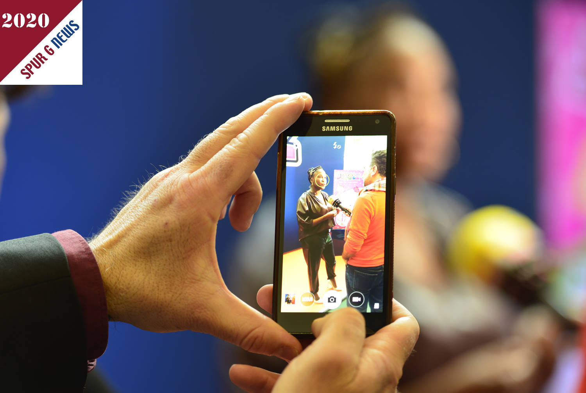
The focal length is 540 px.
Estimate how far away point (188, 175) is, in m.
0.32
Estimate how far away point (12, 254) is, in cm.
29.4
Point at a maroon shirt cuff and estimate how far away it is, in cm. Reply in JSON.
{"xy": [87, 291], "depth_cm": 30.1}
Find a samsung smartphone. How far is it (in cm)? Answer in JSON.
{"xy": [336, 218], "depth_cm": 35.5}
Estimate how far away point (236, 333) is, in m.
0.32
